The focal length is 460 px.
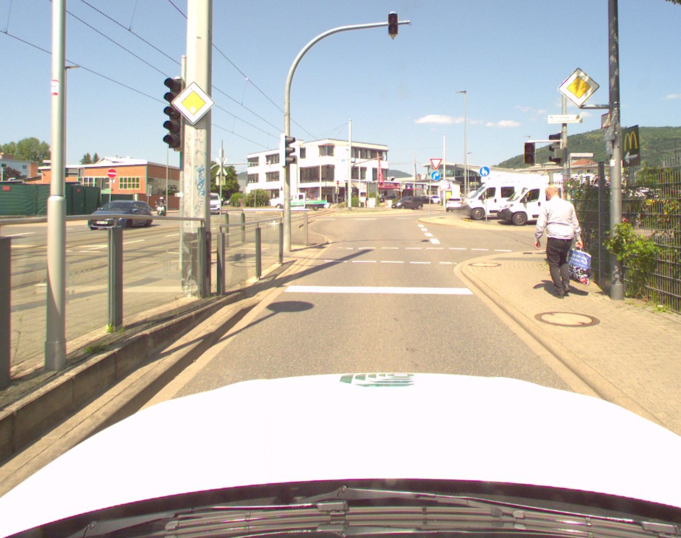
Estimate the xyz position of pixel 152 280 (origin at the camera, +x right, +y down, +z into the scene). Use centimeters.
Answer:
(-321, 15, 831)

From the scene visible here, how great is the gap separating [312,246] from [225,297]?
8165mm

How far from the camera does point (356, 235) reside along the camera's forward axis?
19.0 m

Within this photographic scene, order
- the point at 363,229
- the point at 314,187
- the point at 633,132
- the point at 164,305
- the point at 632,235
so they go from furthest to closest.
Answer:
the point at 314,187, the point at 363,229, the point at 633,132, the point at 632,235, the point at 164,305

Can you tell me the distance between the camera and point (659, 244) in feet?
19.4

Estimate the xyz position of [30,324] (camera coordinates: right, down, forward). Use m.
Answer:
(-2.82, 0.47, 4.55)

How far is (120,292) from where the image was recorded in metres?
4.37

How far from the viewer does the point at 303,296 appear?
24.0 feet

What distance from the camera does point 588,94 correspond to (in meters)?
6.07

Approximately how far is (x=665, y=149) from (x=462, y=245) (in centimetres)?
960

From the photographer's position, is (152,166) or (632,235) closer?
(632,235)

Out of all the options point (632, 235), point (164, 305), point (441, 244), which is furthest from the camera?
point (441, 244)

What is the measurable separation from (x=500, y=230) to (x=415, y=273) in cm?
1326

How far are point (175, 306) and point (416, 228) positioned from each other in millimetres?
18287

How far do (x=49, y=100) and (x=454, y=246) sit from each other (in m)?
12.7

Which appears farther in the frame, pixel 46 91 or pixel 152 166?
pixel 152 166

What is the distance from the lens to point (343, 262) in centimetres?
1111

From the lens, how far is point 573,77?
6.08 metres

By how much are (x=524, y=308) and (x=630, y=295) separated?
1814 mm

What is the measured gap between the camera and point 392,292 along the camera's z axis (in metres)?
7.55

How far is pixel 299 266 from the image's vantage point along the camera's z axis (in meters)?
10.4

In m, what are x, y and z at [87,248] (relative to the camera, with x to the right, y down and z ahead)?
(-6.56, -0.59, 12.59)

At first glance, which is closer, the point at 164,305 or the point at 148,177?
the point at 164,305
